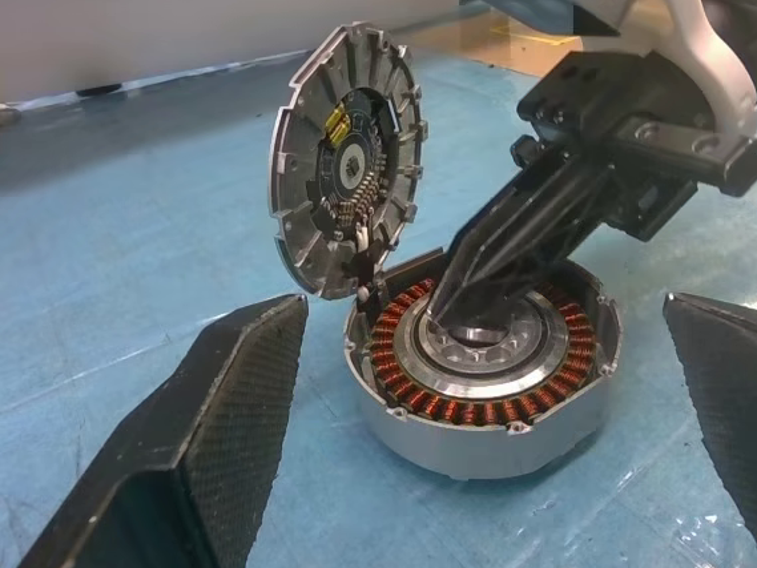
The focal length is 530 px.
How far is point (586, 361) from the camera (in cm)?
17.3
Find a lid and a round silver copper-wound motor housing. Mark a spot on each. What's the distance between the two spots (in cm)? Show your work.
Lid: at (350, 128), depth ≈ 17.3 cm
Round silver copper-wound motor housing: at (468, 417), depth ≈ 15.8 cm
Offset across the image ≈ 9.9 cm
Depth offset = 17.3 − 15.8 = 1.5 cm
Straight-line distance = √(offset across the image² + depth offset²) = √(9.9² + 1.5²) = 10.0 cm
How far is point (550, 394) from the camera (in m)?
0.165
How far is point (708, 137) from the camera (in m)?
0.134
